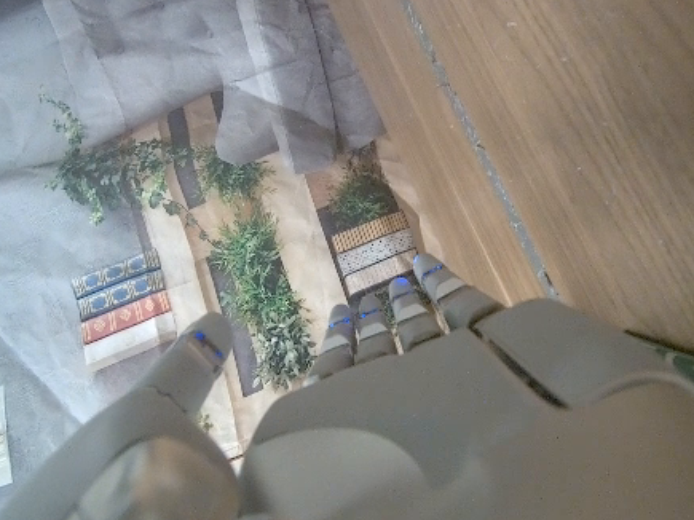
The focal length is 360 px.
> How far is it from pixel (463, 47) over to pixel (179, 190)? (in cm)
approx. 46.3 cm
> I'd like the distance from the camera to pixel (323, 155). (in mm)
approx. 563 mm
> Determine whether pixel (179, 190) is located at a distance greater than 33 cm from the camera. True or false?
true
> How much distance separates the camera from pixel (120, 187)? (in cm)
approx. 57.2 cm
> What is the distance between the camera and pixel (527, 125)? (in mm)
approx. 219 mm
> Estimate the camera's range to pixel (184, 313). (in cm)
approx. 54.6 cm
